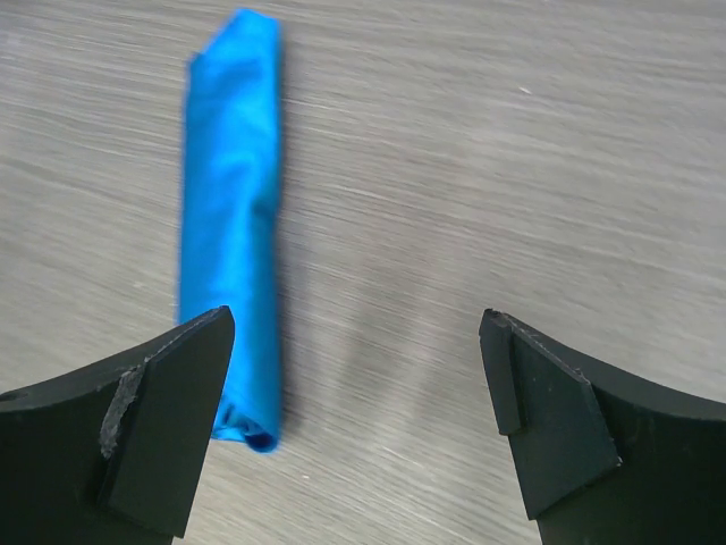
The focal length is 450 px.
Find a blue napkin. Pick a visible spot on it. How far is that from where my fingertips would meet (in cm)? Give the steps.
Where the fingertips would meet: at (356, 325), depth ≈ 14.9 cm
Blue napkin: at (233, 139), depth ≈ 27.4 cm
Ahead = object depth − fingertip depth = 27.4 − 14.9 = 12.5 cm
Right of the fingertips ≈ -7.9 cm
Down from the fingertips ≈ -10.0 cm
Straight-line distance = √(ahead² + right² + down²) = √(12.5² + (-7.9)² + (-10.0)²) = 17.9 cm
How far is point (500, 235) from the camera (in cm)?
25.7
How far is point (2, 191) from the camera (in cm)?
36.4
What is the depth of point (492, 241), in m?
0.26
